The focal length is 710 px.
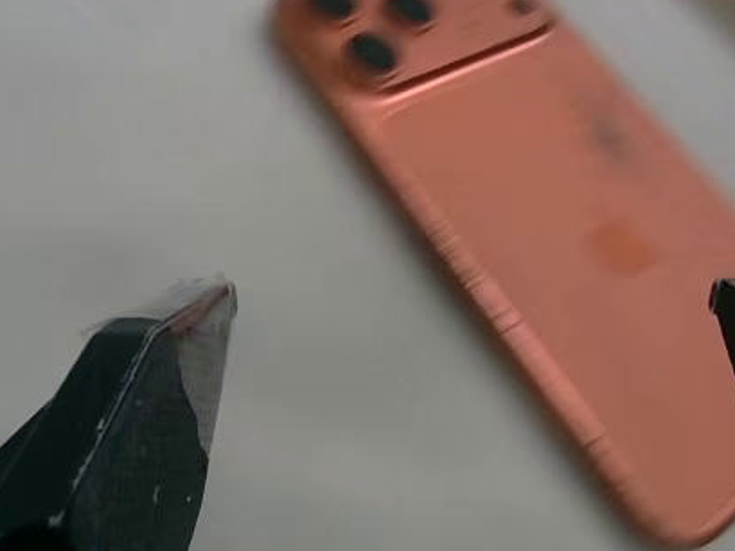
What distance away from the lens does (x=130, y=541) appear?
0.066 m

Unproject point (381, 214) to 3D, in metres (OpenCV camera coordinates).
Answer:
(0.003, -0.014, 0.163)

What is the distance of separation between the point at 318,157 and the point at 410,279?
3.7 cm

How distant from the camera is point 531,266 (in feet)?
0.514

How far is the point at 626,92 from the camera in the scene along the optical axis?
0.615ft

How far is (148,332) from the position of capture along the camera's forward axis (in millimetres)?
74

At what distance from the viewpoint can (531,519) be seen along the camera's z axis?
136 mm

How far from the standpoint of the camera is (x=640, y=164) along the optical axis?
17.7cm

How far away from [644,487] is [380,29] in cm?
12.1

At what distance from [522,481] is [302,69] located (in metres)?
0.109

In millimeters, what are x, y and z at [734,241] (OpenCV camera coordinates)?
(92, -9, 174)

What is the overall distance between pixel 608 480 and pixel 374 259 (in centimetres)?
6.6

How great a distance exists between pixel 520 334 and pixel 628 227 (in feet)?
0.144

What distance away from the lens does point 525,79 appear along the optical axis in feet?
0.596

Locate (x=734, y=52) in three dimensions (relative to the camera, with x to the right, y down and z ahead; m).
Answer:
(0.112, -0.069, 0.209)

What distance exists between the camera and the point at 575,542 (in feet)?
0.442

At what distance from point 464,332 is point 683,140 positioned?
0.092 meters

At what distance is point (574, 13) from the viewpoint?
0.203 m
